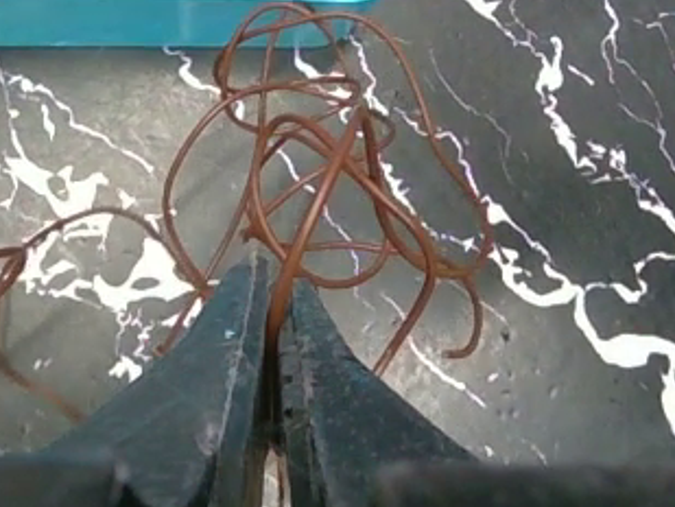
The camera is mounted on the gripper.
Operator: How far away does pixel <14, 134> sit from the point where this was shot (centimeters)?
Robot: approximately 30.7 centimeters
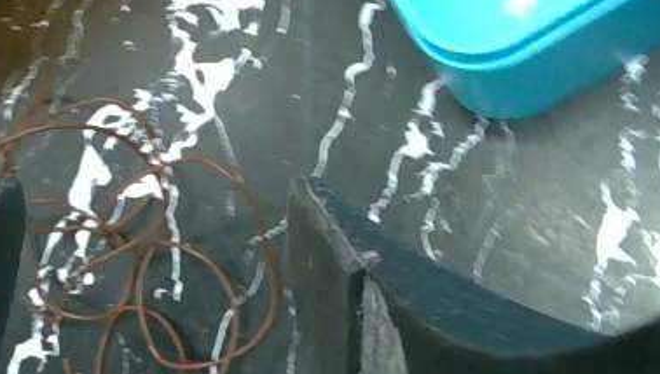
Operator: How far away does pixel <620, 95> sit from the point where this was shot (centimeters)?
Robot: approximately 25.1 centimeters
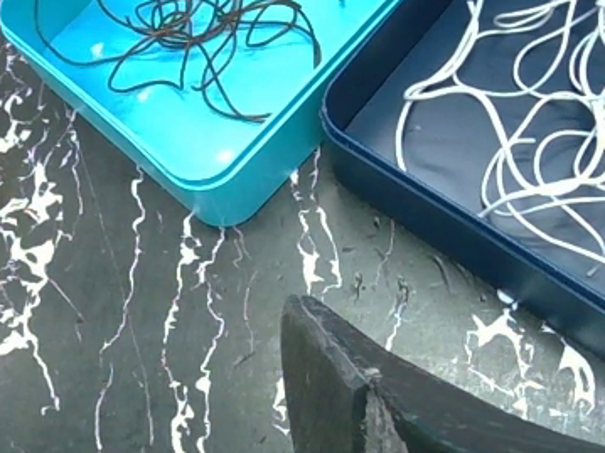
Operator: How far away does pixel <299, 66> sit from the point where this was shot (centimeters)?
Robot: approximately 41.7 centimeters
